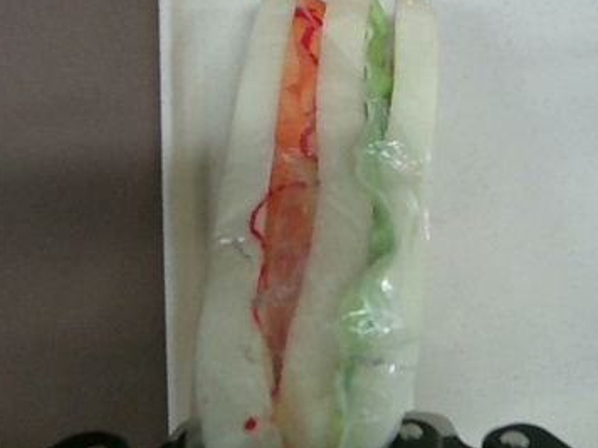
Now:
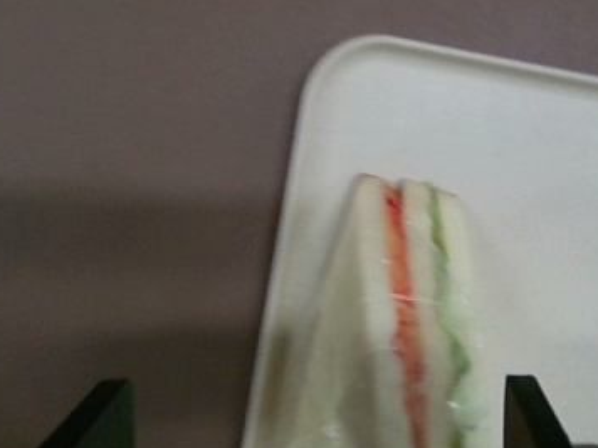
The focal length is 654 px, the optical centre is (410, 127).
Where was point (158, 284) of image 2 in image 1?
[10, 192]
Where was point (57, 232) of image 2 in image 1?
out of view
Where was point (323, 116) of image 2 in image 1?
out of view
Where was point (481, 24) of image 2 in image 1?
out of view
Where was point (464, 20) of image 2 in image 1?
out of view
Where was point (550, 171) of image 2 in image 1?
out of view
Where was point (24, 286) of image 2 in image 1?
out of view
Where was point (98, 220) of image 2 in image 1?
out of view
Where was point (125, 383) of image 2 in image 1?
on the gripper
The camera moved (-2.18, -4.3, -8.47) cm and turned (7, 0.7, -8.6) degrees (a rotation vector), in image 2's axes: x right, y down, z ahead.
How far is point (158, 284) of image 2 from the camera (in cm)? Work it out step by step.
Match in image 1: (10, 192)
Lens distortion: small
Corrected for the turn = (10, 192) rotated by (-7, -0.7, 8.6) degrees = (-18, 211)
Disparity in x = -18 − 158 = -176 px
Pixels from centre = -18 − 410 = -428 px
Depth = (focal length × move right − pixels from centre × move ahead) / disparity = (654 × (-2.18) − (-428) × (-8.47)) / (-176) = (-1425.72 − 3625.16) / (-176) = -5050.88 / (-176) = 28.7 cm
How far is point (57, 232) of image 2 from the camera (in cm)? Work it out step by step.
Match in image 1: out of view, so can't triangulate
Estimated depth ≈ 27.9 cm
